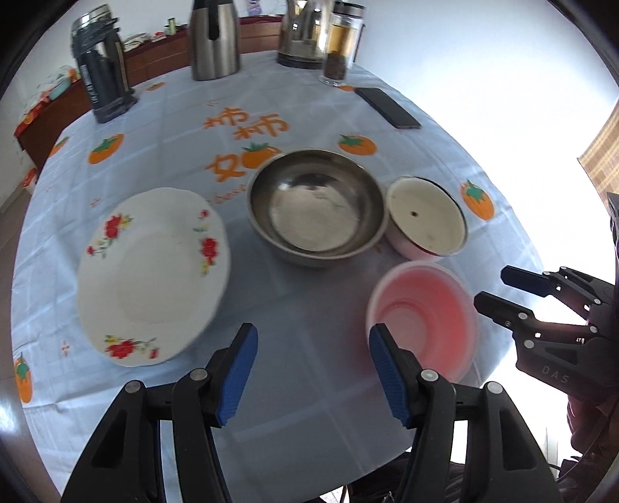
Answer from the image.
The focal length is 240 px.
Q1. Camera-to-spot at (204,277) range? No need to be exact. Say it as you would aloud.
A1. one hundred ninety-two millimetres

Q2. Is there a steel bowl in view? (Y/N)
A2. Y

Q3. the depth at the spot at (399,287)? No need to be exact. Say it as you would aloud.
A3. two hundred eight millimetres

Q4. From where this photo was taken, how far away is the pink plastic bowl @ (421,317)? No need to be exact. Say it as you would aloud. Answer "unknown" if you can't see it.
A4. two hundred twenty-eight millimetres

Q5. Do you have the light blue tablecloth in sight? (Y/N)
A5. Y

